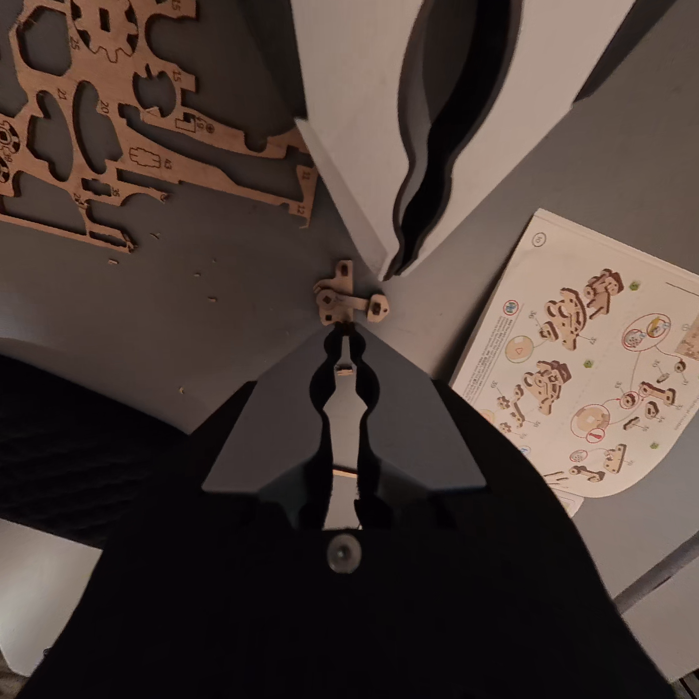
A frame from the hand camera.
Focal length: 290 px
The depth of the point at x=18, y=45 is 11 centimetres.
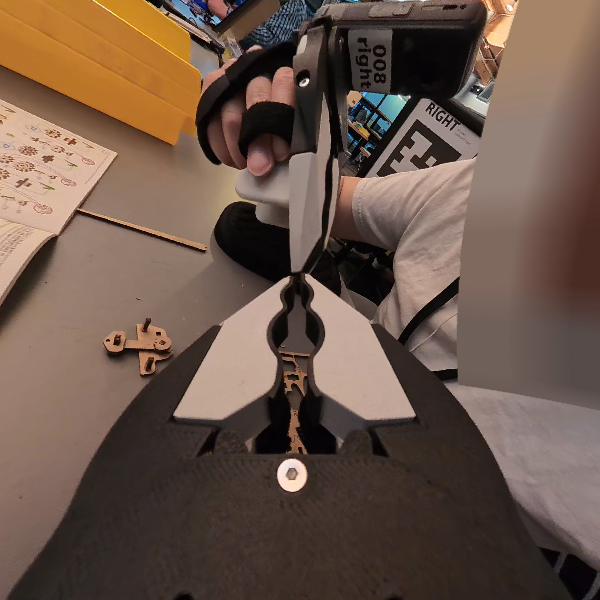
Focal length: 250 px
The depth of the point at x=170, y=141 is 36 centimetres.
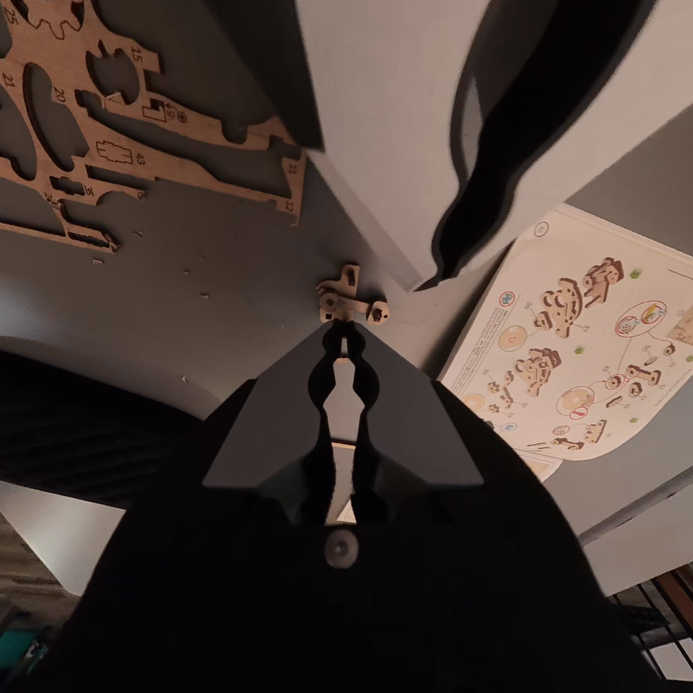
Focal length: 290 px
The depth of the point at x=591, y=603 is 5 centimetres.
